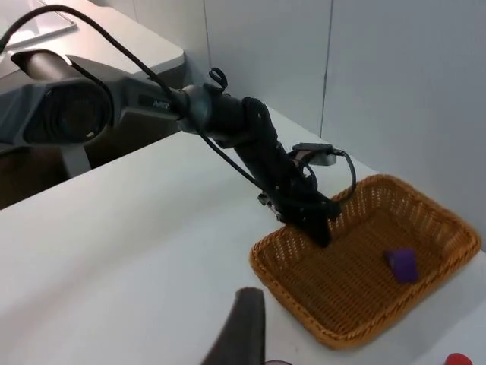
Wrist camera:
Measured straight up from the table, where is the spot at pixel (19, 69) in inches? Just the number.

14.9

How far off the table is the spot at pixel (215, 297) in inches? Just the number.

0.0

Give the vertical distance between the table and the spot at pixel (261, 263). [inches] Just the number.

2.4

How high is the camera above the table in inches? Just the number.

22.1

